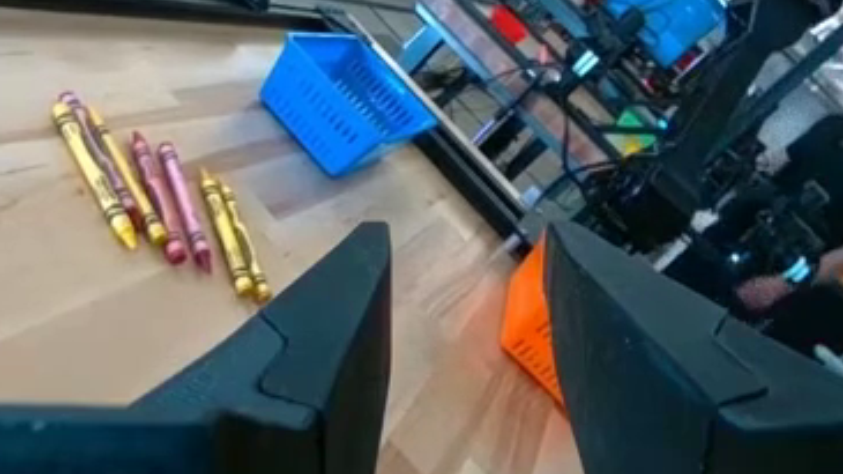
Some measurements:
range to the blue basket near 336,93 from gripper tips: 17.5 inches
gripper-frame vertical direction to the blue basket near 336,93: down
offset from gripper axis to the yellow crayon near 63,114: 7.4 inches left; 2.6 inches down
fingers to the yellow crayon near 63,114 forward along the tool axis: 10.3 inches
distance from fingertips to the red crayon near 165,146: 13.7 inches
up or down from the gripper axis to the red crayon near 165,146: down
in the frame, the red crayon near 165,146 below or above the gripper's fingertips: above
